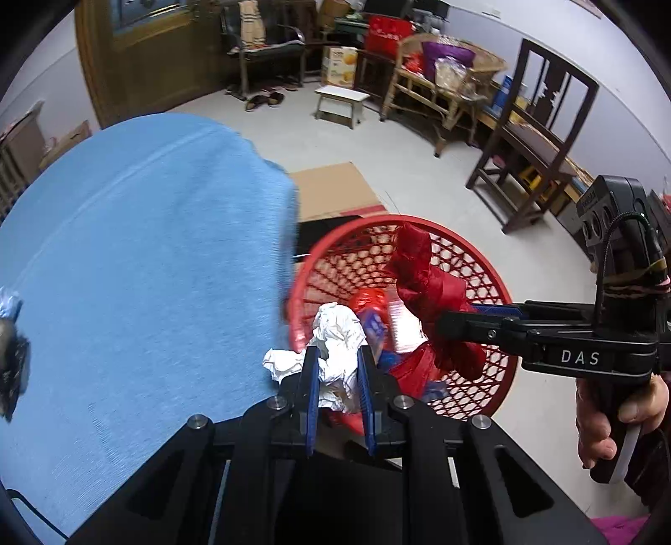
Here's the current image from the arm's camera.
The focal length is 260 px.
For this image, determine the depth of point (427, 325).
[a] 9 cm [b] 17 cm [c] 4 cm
b
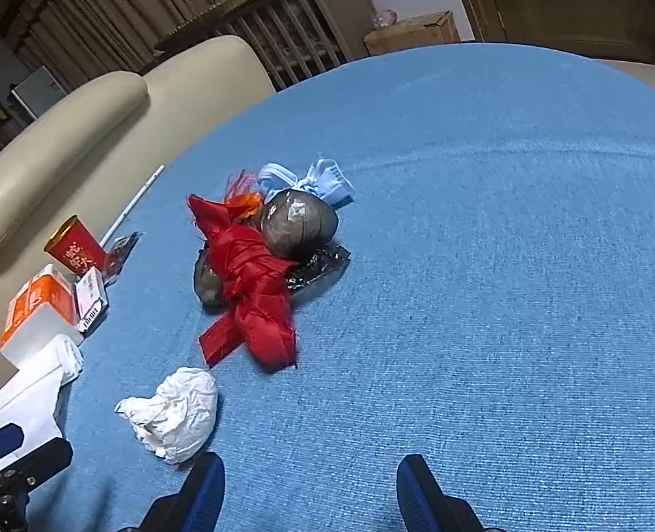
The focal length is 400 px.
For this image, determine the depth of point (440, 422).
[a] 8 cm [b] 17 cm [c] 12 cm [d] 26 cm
b
